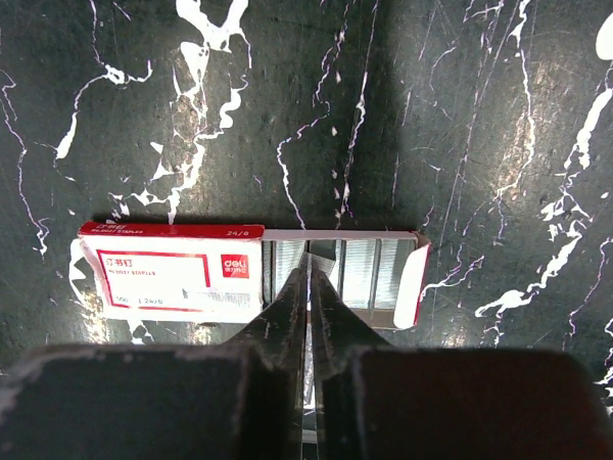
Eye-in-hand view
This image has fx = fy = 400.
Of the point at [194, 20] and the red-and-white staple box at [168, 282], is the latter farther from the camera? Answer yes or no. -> Yes
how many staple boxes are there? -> There is one staple box.
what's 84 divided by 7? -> 12
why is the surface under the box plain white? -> It's not, it's black with white veins.
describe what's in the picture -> A black gripper is over an open red-and-white box of deli staples on a dark marble-patterned surface with white veins.
